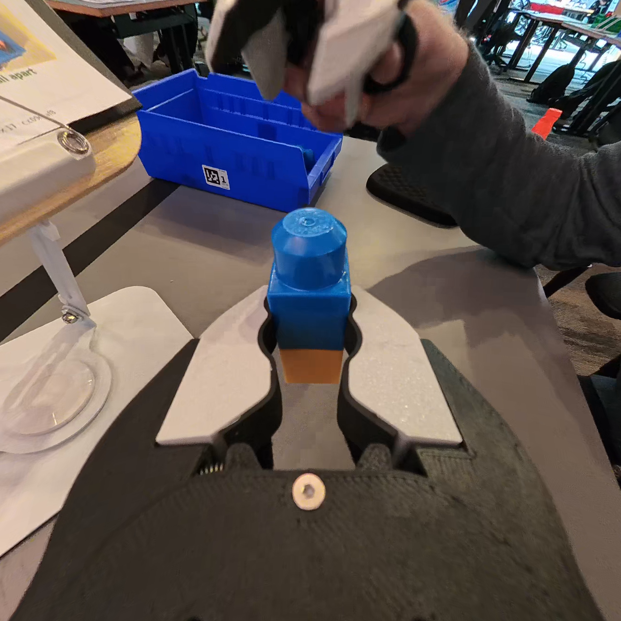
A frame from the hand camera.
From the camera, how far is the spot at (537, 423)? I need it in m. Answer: 0.248 m
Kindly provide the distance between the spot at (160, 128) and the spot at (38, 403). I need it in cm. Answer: 35.3 cm
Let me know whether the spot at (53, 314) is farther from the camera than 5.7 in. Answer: yes
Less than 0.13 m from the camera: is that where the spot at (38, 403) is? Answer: no
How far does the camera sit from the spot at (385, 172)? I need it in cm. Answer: 47.9 cm
